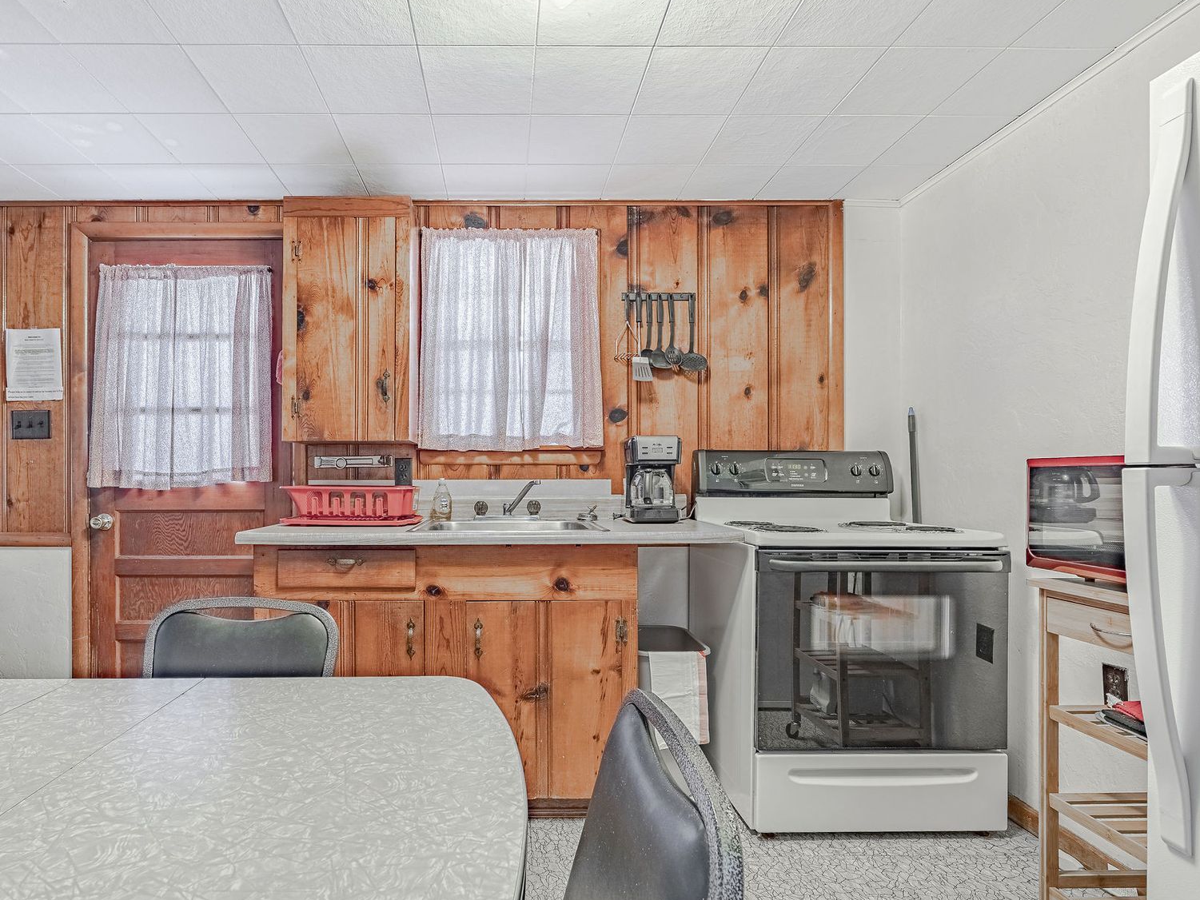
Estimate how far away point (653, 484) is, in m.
2.676
